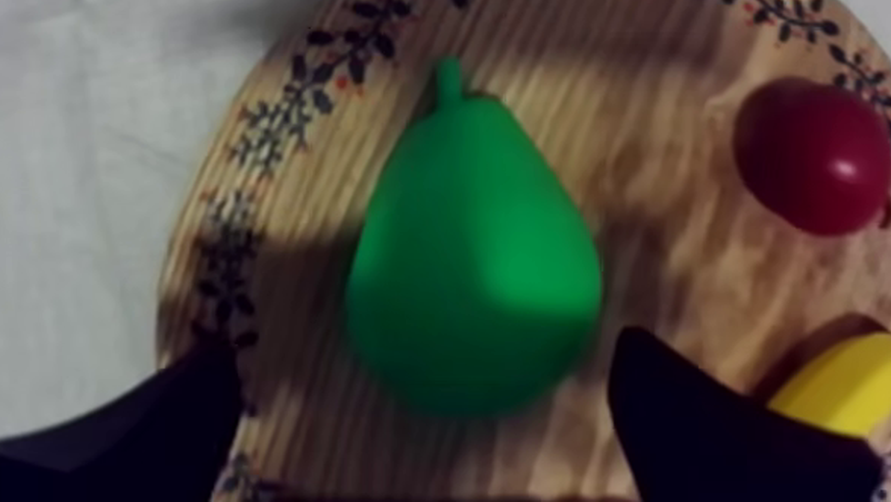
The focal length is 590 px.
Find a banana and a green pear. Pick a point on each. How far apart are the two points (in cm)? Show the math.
Banana: pixel (849, 382), depth ≈ 15.3 cm
Green pear: pixel (472, 266), depth ≈ 11.8 cm
Gap in the image plane ≈ 13.2 cm
Depth gap = 15.3 - 11.8 = 3.5 cm
Distance = √(gap in the image plane² + depth gap²) = √(13.2² + 3.5²) = 13.7 cm
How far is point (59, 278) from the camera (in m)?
0.166
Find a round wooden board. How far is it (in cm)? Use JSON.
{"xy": [605, 82], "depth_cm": 16.9}
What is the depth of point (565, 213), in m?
0.129
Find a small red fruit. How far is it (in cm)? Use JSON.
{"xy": [815, 156], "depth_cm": 14.1}
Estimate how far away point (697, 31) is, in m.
0.169
